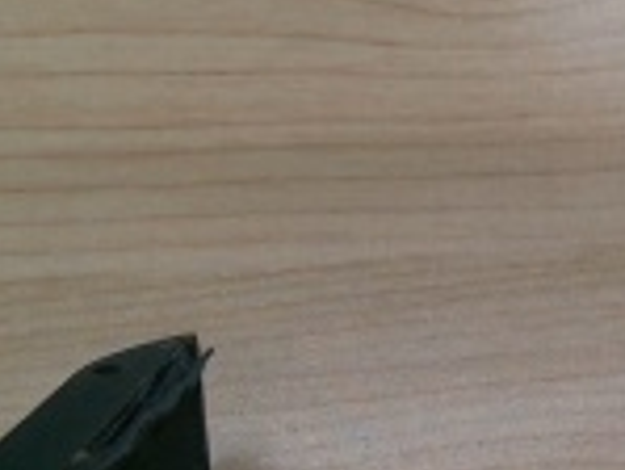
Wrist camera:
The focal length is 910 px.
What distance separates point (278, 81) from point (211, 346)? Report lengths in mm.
43 millimetres

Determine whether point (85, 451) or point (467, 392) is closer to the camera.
Point (85, 451)

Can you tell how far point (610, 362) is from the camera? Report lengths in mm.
109 millimetres

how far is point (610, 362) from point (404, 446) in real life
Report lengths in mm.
28 millimetres

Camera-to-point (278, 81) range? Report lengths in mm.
140 millimetres

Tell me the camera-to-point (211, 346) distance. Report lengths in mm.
118 millimetres

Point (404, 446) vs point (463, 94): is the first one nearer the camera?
Yes

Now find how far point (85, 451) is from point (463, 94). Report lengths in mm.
82 millimetres

